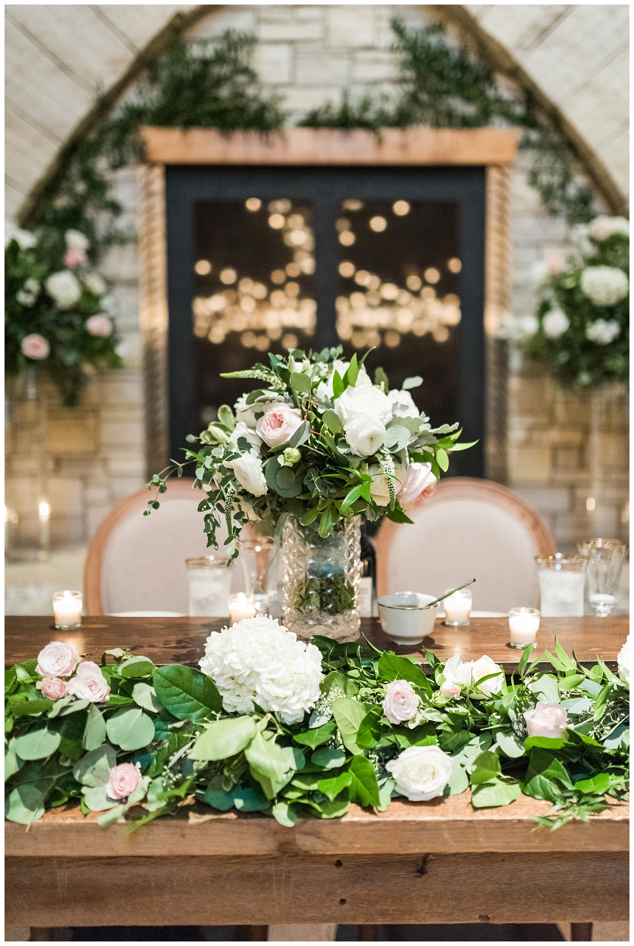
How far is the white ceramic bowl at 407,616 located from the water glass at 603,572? About 0.46m.
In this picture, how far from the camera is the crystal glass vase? About 1.73m.
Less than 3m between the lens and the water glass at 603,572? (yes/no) Yes.
